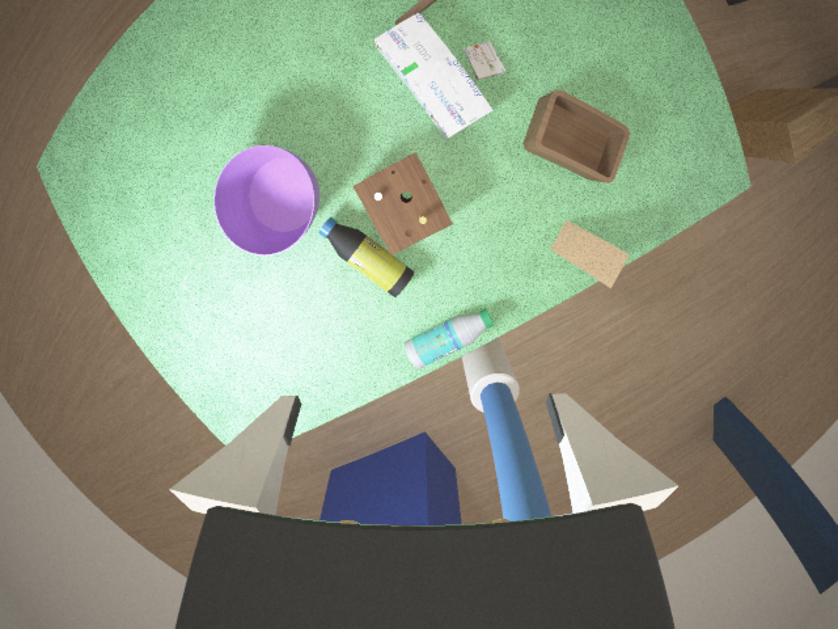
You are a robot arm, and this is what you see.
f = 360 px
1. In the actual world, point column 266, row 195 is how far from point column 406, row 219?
9 inches
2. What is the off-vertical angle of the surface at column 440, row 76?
90 deg
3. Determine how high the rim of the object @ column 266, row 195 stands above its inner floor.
3 inches
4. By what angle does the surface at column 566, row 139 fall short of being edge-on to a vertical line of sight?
90 deg
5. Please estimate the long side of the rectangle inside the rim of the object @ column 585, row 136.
5 inches
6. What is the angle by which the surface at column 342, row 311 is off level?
0 deg
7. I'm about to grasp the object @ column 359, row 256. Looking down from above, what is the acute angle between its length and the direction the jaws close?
40 deg
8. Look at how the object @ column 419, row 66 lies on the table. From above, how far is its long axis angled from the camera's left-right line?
55 deg
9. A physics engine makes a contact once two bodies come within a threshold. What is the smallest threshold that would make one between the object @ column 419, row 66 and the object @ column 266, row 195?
7 inches
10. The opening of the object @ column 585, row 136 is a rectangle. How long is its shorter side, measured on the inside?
3 inches
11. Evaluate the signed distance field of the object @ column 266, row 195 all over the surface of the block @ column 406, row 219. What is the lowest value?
2 inches
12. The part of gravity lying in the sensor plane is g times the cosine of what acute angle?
66 deg
